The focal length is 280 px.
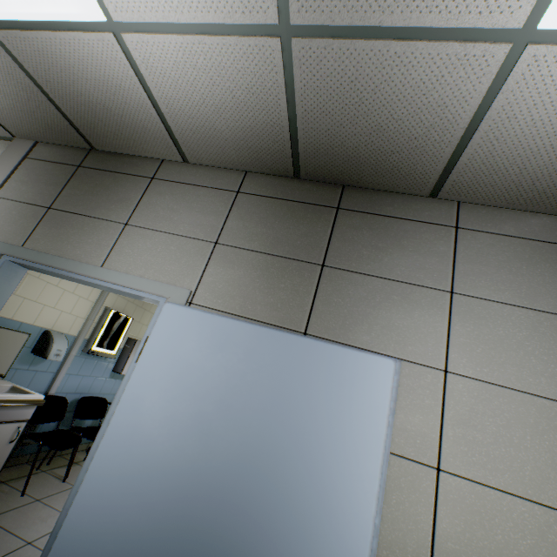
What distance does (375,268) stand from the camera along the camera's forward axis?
186 cm

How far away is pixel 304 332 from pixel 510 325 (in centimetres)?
120

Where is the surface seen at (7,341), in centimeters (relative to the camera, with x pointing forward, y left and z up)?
(301, 293, -68)

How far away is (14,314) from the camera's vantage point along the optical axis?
3.04 m

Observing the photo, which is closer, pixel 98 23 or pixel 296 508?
pixel 296 508

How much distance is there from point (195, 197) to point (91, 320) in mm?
2876

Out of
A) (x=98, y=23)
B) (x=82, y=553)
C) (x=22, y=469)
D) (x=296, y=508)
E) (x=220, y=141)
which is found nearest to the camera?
(x=296, y=508)

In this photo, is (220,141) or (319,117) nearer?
(319,117)

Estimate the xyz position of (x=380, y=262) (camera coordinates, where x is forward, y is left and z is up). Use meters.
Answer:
(1.87, -0.69, 0.11)

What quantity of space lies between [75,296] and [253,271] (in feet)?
10.1

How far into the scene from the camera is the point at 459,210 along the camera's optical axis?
6.42 feet

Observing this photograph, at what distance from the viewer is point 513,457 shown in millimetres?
1380

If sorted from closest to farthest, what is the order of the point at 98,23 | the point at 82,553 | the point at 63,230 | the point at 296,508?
1. the point at 296,508
2. the point at 82,553
3. the point at 98,23
4. the point at 63,230

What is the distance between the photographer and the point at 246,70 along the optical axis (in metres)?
1.56

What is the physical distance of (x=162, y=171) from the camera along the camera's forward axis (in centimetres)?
246

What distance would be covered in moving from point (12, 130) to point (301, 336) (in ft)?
11.5

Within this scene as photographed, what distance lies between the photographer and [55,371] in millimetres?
3648

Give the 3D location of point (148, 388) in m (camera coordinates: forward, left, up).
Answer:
(1.62, 0.76, -0.64)

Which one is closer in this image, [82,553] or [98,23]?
[82,553]

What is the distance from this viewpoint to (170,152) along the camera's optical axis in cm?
238

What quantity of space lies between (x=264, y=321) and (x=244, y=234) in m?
0.69

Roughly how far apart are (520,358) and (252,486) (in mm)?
1582

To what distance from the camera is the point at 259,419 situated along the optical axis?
1.43 meters
